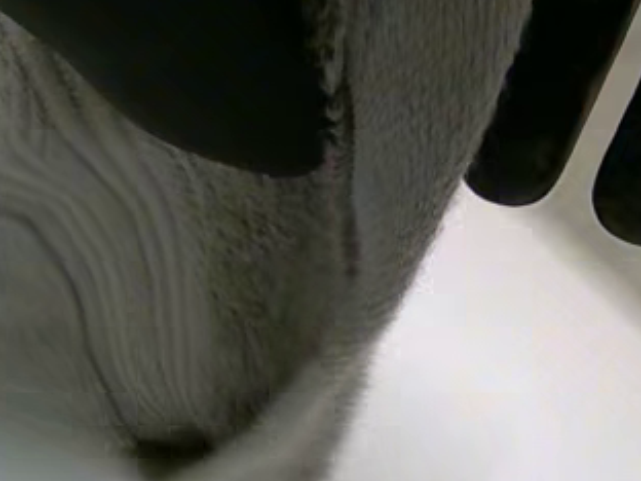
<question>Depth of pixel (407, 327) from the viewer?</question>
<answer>41.5 cm</answer>
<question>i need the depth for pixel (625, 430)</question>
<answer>44.7 cm</answer>
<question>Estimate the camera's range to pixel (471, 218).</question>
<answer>53.1 cm</answer>
